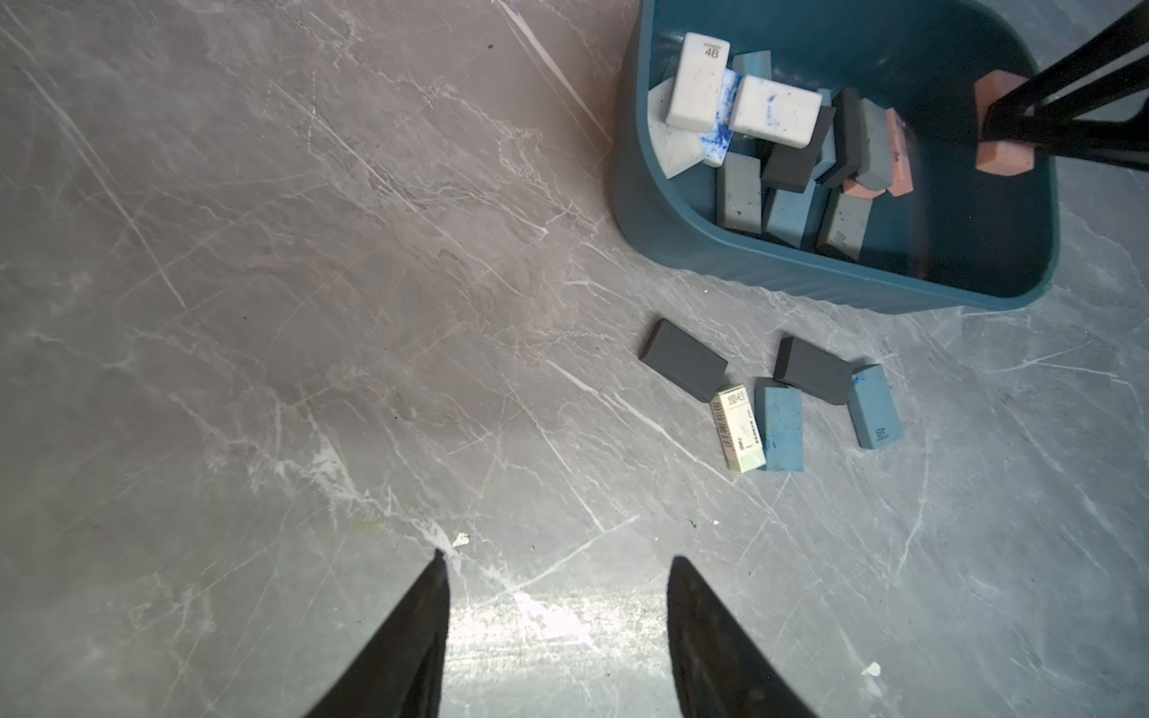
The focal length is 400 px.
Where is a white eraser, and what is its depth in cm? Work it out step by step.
Position in the image: (692, 113)
Opposite edges: (675, 78), (720, 88)
Apparent size = sqrt((720 - 675)^2 + (88 - 78)^2) = 46 px
Real size ≈ 2.4 cm
Distance = focal length * real size / apparent size = 400 * 2.4 / 46 = 20.9 cm
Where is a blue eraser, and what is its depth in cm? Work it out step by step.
Position in the image: (871, 402)
Opposite edges: (850, 414), (892, 401)
Apparent size = sqrt((892 - 850)^2 + (414 - 401)^2) = 44 px
Real size ≈ 2.8 cm
Distance = focal length * real size / apparent size = 400 * 2.8 / 44 = 25.5 cm
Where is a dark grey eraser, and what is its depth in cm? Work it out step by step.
Position in the image: (676, 355)
Opposite edges: (650, 337), (721, 386)
Apparent size = sqrt((721 - 650)^2 + (386 - 337)^2) = 86 px
Real size ≈ 4.8 cm
Distance = focal length * real size / apparent size = 400 * 4.8 / 86 = 22.3 cm
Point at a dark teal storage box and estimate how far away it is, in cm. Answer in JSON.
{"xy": [967, 233], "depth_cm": 25.0}
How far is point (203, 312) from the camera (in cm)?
17.9
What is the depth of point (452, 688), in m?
0.183
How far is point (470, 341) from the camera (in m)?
0.203
